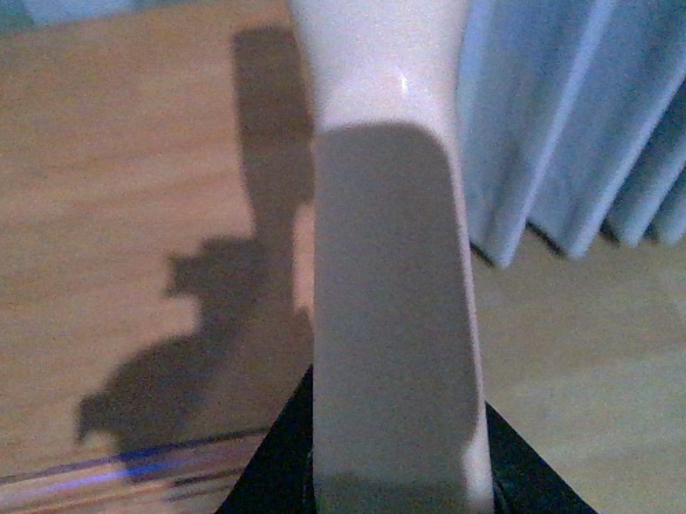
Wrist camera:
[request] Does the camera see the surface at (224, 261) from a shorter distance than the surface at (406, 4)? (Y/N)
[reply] N
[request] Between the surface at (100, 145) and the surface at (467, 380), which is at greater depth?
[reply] surface at (100, 145)
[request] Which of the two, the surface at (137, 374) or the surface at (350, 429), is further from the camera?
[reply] surface at (137, 374)
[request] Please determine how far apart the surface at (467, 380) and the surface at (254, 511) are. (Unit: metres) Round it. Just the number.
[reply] 0.03
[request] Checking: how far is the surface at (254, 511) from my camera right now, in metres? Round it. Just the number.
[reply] 0.07
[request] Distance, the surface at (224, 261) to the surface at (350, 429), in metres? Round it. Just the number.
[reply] 0.27
